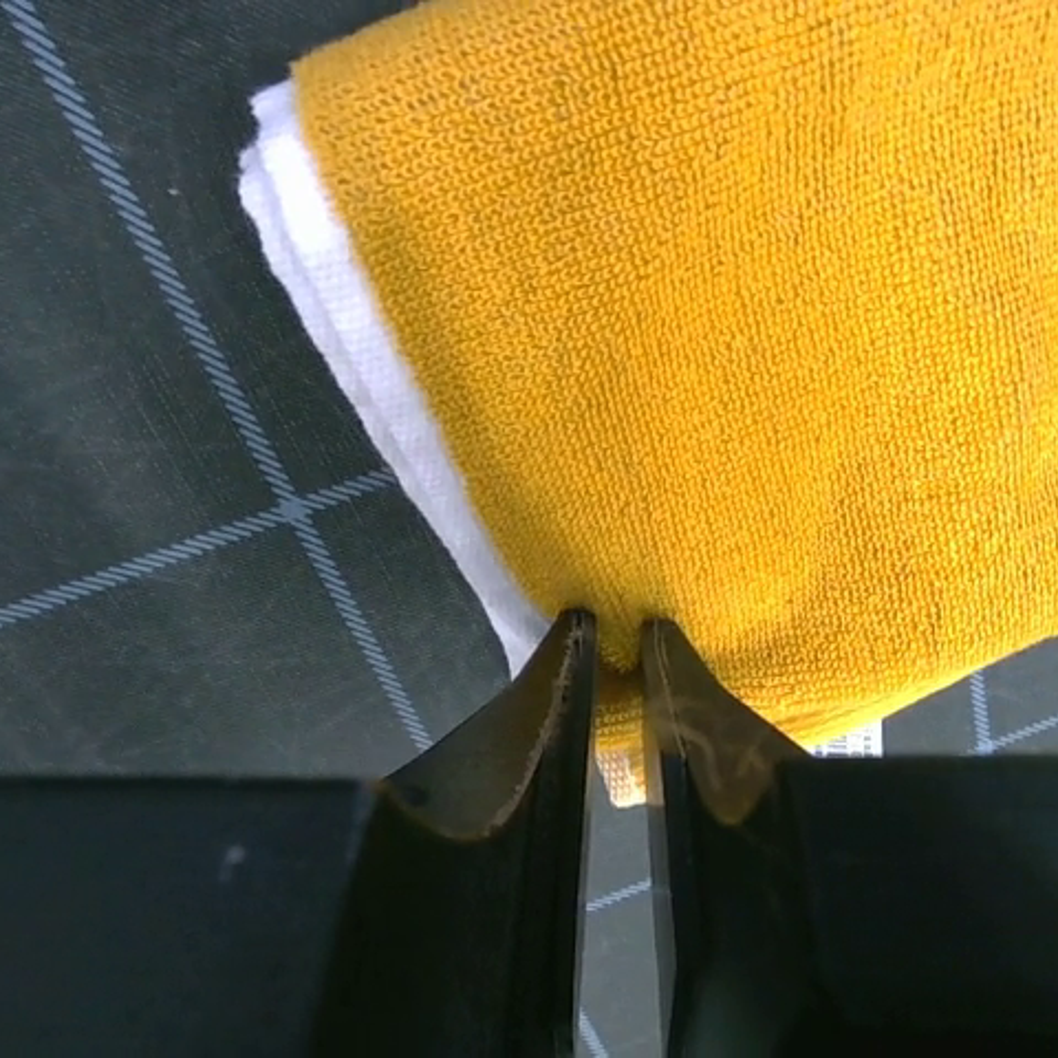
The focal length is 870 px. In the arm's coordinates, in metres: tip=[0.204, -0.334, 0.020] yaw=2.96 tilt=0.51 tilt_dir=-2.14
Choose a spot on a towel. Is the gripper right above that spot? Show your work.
Towel: pixel (862, 340)
Spot straight below the gripper: (617, 639)
Gap right in the picture ≈ 0.036 m
Gap up in the picture ≈ 0.051 m
Picture right, in the arm's axes = (cos(yaw), sin(yaw)) = (cos(2.96), sin(2.96)) = (-0.984, 0.181)
Picture up, in the arm's axes = (-sin(yaw), cos(yaw)) = (-0.181, -0.984)
Move = gap right × picture right + gap up × picture up = 0.036 × (-0.984, 0.181) + 0.051 × (-0.181, -0.984) = (-0.045, -0.044) m
New position = tip + move = (0.204, -0.334) + (-0.045, -0.044) = (0.159, -0.378) m
Length of the move = √((-0.045)² + (-0.044)²) = 0.063 m
Lined up (within 0.02 m)? 0.063 ≥ 0.02, so no
